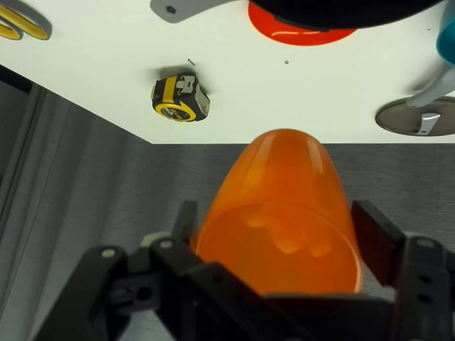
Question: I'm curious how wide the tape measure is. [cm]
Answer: 7.3

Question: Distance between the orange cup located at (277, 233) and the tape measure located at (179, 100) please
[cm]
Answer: 29.9

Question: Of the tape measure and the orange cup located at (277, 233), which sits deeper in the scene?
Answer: tape measure

